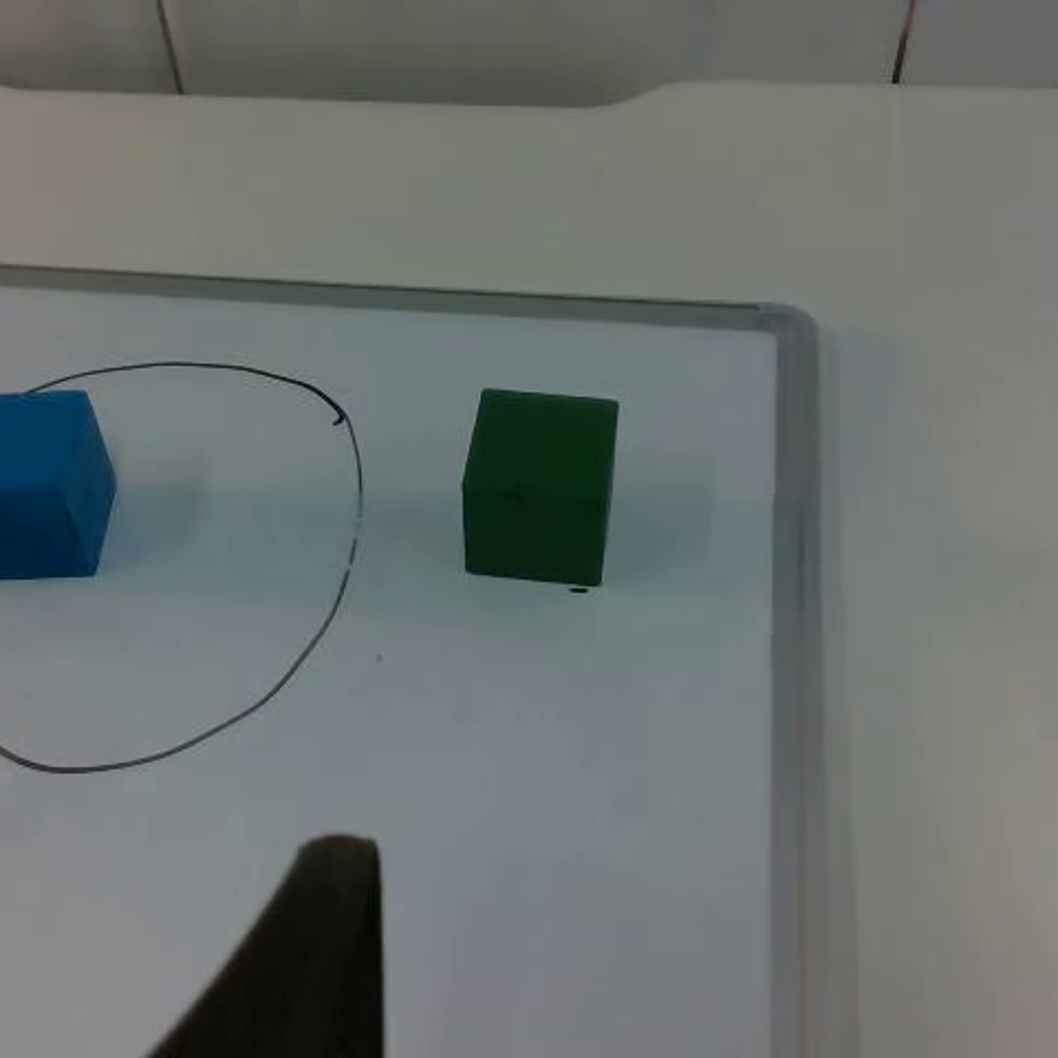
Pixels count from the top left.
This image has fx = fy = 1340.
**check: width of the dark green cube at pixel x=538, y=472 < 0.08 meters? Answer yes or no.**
Yes

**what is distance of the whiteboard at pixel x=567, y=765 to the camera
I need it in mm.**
437 millimeters from the camera.

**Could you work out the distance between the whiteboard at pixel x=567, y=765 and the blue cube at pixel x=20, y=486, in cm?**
I'd say 21.0 centimeters.

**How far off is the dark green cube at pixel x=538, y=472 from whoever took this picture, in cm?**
Looks like 45.5 centimeters.

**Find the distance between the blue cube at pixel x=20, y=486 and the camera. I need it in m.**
Somewhere near 0.466 meters.

